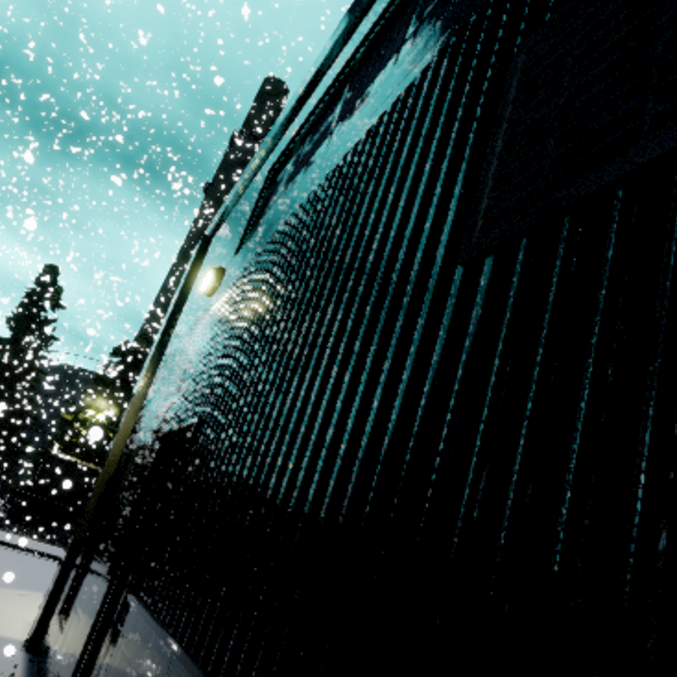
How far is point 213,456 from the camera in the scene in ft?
13.5

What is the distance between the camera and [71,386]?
162 feet

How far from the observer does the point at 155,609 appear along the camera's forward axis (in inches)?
145

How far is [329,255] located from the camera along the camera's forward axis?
3.71 m

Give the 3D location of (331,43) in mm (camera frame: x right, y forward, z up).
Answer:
(-99, 6902, 3298)

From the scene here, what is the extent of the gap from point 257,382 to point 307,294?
0.68 meters

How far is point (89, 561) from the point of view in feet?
28.2

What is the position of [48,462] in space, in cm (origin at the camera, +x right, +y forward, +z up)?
(-1830, 3570, -779)

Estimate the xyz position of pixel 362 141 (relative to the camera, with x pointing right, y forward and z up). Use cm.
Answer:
(16, 423, 136)

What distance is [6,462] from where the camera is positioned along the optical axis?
3460 cm

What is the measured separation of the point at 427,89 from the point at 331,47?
3974mm

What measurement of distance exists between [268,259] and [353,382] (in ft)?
10.3

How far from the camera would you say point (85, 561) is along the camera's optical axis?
8559mm

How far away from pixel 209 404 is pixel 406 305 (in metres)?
3.02

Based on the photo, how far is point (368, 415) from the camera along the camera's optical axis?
2.26 metres

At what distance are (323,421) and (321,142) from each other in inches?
177

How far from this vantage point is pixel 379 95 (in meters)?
4.38
